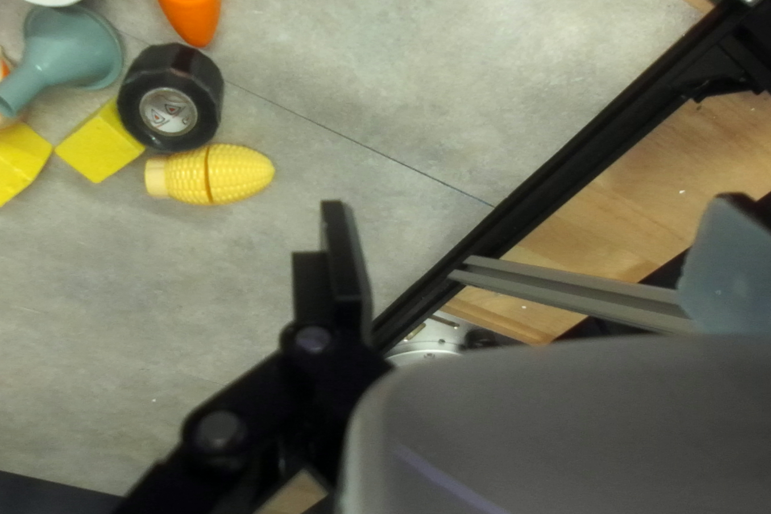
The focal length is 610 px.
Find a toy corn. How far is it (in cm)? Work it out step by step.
Location: (211, 174)
Endpoints: (145, 173), (274, 173)
Size in pixels = 274 − 145 = 129 px
True size ≈ 7.9 cm
Distance from the camera = focal length × true size / size in pixels = 610 × 7.9 / 129 = 37.4 cm
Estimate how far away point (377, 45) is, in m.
0.337
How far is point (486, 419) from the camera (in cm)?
7.3
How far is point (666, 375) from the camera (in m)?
0.077
